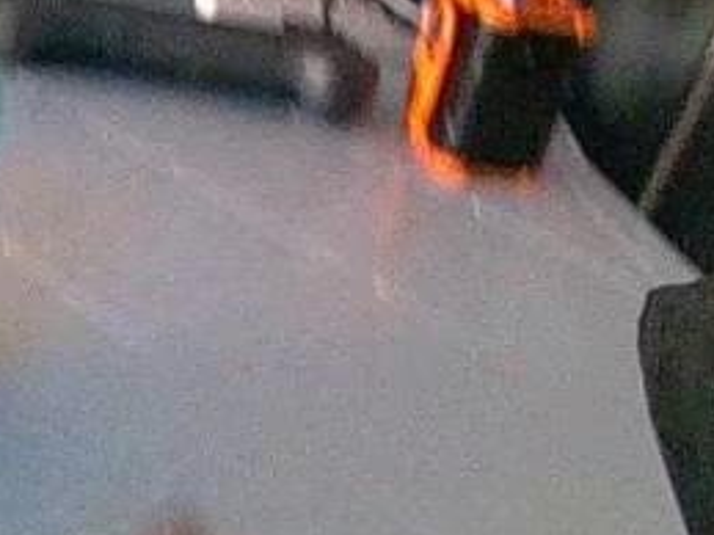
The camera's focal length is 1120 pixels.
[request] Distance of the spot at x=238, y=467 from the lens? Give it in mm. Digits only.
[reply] 290
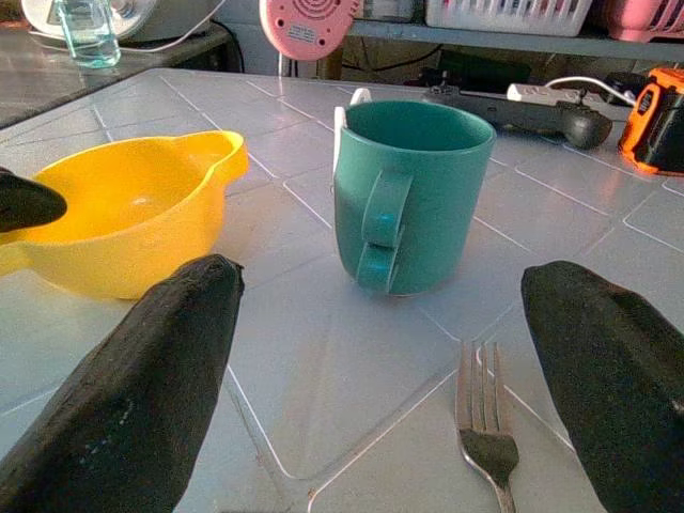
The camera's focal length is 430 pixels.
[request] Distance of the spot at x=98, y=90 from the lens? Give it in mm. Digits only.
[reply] 535
